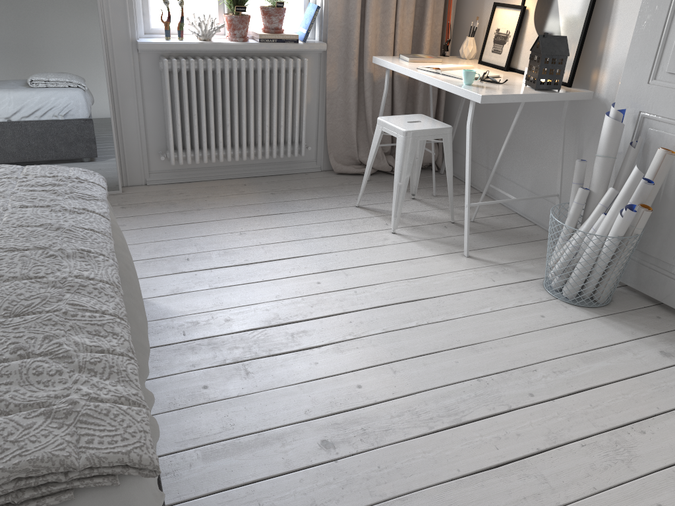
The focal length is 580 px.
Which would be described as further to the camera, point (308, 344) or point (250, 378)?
point (308, 344)

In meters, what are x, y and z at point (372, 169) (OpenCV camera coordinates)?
(0.23, -0.54, 3.88)

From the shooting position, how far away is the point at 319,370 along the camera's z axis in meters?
2.01

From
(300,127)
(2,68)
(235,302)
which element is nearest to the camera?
(235,302)

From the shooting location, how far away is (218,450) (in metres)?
1.66

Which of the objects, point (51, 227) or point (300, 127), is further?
point (300, 127)

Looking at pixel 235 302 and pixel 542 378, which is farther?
pixel 235 302

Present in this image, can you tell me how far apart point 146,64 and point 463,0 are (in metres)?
1.97

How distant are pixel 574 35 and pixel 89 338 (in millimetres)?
2610

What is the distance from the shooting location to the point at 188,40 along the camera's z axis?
10.7 feet

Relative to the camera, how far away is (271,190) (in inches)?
139

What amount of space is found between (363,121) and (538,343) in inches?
80.6

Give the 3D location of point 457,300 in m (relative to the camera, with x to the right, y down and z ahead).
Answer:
(0.51, 0.21, 2.48)

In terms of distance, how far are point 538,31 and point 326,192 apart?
4.77ft

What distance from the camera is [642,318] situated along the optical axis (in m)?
2.44

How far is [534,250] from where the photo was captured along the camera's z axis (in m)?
2.98

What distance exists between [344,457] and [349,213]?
5.89 ft

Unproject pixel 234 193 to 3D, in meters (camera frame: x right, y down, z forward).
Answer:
(-0.61, -0.34, 3.45)

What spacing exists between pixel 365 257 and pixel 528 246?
2.90ft

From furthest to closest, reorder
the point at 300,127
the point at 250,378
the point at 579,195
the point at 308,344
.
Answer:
the point at 300,127
the point at 579,195
the point at 308,344
the point at 250,378

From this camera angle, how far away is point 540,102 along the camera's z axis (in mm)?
3157

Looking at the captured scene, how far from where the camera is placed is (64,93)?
10.1 ft

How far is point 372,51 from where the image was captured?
3.53 m
